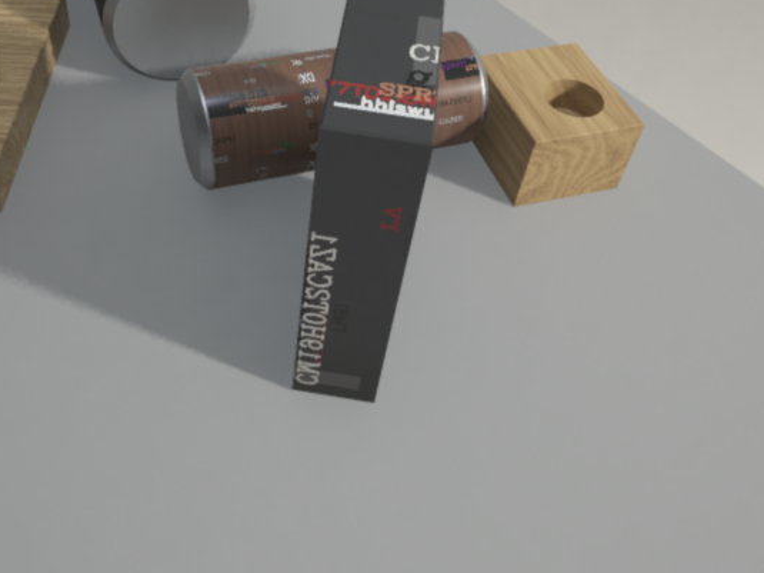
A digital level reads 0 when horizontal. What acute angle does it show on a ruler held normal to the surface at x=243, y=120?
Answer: ~43°.
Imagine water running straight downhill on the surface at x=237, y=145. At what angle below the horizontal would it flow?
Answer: ~68°.
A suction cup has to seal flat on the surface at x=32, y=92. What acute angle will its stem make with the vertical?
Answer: ~88°.
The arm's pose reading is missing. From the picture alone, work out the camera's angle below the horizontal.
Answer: ~50°.
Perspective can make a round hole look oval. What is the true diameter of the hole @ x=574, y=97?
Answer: ~1 in.
